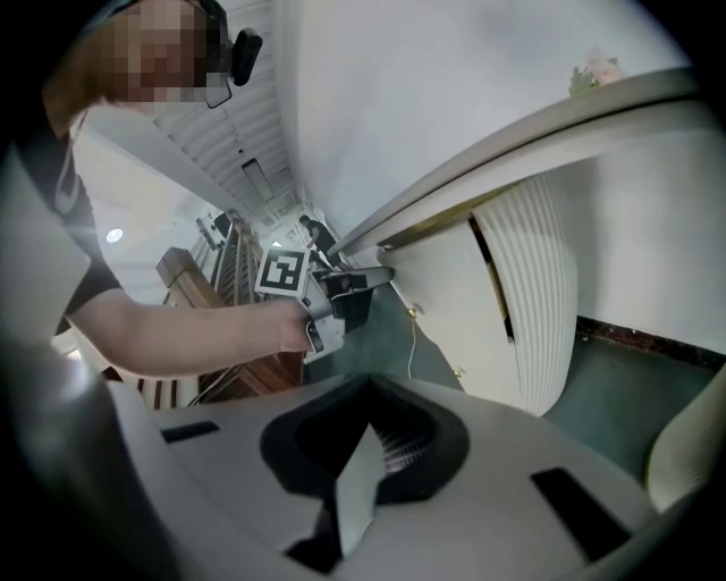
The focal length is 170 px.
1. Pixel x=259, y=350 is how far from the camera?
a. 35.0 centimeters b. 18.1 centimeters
b. 18.1 centimeters
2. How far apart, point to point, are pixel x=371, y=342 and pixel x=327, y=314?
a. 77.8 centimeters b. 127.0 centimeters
b. 127.0 centimeters
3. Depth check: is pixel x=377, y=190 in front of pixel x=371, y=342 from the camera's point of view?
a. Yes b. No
a. Yes
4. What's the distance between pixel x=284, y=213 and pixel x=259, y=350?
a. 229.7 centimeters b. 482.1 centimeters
b. 482.1 centimeters
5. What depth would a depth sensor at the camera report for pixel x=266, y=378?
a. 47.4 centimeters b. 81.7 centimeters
b. 81.7 centimeters
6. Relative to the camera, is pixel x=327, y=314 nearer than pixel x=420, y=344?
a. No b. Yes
b. Yes
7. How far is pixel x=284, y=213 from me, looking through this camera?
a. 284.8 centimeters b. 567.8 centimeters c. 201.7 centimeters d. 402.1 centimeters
d. 402.1 centimeters
